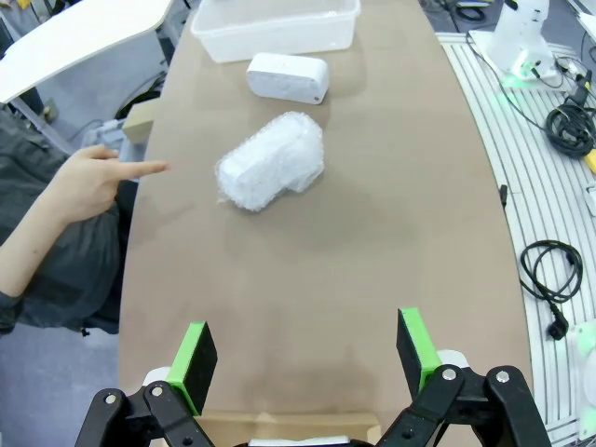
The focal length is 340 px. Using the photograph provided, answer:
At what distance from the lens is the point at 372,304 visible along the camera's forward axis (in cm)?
43.2

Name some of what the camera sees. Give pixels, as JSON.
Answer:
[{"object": "clear tub", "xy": [275, 33]}]

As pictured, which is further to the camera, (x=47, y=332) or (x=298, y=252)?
(x=47, y=332)

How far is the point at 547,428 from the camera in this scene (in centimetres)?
42.1

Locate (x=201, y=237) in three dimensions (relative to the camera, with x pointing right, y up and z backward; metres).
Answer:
(-0.150, -0.012, -0.500)

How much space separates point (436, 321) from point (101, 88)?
8.947ft

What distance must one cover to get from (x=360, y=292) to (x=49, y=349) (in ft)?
6.090

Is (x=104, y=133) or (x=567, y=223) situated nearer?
(x=567, y=223)

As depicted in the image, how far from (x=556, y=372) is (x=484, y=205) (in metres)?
0.361

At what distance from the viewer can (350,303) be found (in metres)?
0.437

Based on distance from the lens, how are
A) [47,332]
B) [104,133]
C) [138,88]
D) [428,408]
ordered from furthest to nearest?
[138,88], [104,133], [47,332], [428,408]

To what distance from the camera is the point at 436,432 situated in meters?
0.075

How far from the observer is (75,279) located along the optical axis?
1.745 ft

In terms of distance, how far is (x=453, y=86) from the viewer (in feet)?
1.810

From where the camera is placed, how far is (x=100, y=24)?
2.853 feet

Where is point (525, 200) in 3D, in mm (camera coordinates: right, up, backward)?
(468, 58, -595)

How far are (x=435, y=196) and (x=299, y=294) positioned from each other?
24.7 cm

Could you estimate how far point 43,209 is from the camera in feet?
1.091
